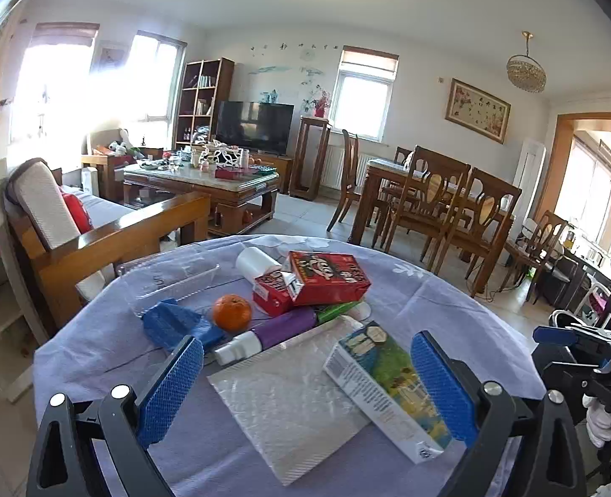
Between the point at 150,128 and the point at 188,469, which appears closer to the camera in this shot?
the point at 188,469

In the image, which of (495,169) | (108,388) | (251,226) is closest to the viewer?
(108,388)

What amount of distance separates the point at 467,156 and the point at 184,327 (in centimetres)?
375.5

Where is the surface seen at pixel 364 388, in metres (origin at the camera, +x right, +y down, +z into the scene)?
(0.045, 0.104, 0.171)

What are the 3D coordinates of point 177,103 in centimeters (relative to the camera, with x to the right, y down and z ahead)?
(-203.4, -235.2, 333.7)

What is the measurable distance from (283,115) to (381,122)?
1.318 meters

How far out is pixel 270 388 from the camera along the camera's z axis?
183mm

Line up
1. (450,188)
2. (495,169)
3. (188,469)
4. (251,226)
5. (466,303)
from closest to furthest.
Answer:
(188,469) → (466,303) → (450,188) → (251,226) → (495,169)

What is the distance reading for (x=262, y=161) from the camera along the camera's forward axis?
10.773 ft

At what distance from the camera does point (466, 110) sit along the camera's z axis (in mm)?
2635

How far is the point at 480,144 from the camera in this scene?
2.741m

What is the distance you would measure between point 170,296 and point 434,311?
13.14 inches

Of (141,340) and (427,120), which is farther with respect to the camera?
(427,120)

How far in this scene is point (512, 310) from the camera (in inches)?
68.72

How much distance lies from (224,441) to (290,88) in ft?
12.989

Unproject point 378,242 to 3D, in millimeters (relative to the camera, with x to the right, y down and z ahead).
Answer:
(677, -63, 2380)

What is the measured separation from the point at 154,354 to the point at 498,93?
4.169m

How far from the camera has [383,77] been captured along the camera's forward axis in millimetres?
2881

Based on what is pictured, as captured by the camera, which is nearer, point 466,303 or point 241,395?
point 241,395

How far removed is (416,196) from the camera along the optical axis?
183.4 centimetres

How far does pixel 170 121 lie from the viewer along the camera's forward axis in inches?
135.62

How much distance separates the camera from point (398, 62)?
2707mm

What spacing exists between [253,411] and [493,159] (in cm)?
389.9
